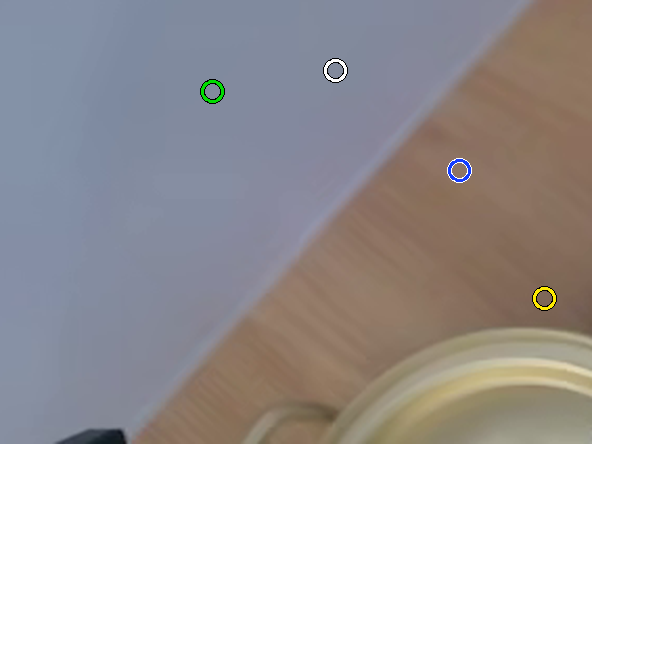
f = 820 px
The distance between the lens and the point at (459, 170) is 47 cm.
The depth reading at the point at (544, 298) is 41 cm.
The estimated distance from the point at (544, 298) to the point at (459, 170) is 10 cm.
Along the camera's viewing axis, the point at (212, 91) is 33 cm out.
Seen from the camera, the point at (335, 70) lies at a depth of 37 cm.
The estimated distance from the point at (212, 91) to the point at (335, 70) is 6 cm.
